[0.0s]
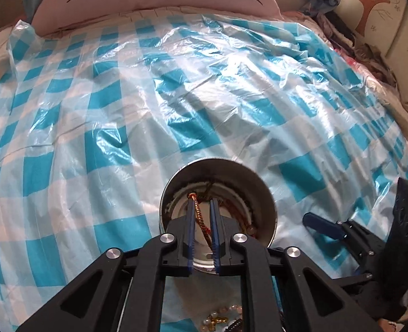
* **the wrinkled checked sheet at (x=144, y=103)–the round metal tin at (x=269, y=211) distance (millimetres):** 200
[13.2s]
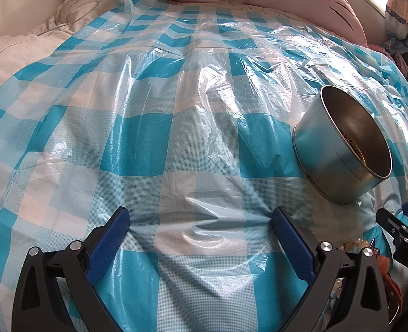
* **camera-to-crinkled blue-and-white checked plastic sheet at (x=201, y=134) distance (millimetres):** 125
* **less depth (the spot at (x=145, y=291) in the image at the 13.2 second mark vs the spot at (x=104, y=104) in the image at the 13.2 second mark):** spot at (x=145, y=291) in the image at the 13.2 second mark
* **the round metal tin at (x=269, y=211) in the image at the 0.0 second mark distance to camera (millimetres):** 147
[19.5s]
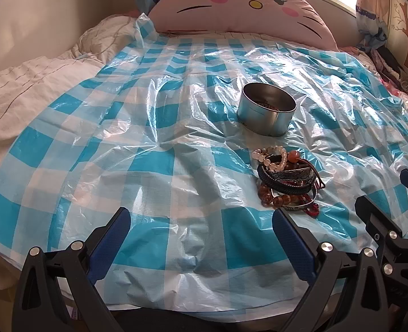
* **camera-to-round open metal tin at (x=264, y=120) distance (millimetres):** 252
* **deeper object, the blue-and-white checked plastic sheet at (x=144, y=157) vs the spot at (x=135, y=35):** spot at (x=135, y=35)
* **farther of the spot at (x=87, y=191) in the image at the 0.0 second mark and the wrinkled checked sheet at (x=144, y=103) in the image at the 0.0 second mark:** wrinkled checked sheet at (x=144, y=103) in the image at the 0.0 second mark
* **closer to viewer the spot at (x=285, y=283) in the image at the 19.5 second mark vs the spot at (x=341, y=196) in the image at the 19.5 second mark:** spot at (x=285, y=283) in the image at the 19.5 second mark
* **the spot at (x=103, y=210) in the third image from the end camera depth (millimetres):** 145
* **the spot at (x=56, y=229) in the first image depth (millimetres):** 122
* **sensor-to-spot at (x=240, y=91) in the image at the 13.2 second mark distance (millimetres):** 153
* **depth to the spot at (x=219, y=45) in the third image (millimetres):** 641
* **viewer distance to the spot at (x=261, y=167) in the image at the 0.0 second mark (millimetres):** 207
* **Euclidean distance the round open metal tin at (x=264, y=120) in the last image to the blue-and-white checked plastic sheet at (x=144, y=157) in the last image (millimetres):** 183
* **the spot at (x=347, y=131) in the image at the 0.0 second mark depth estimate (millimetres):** 249
